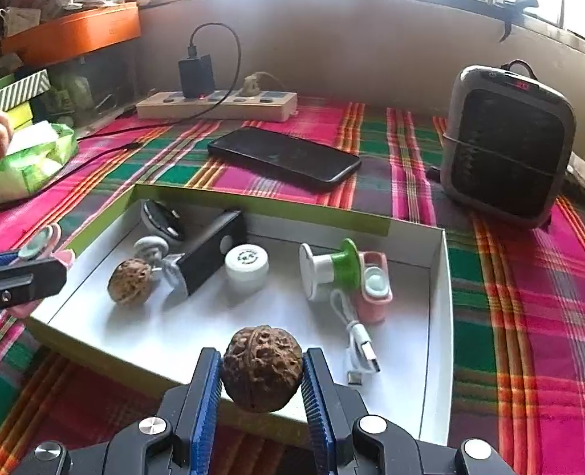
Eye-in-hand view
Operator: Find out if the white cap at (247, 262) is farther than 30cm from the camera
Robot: No
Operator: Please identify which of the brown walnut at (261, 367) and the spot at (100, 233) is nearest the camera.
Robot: The brown walnut at (261, 367)
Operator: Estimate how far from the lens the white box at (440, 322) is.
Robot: 17.8cm
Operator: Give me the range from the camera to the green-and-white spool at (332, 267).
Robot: 20.4cm
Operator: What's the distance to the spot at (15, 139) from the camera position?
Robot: 33.6cm
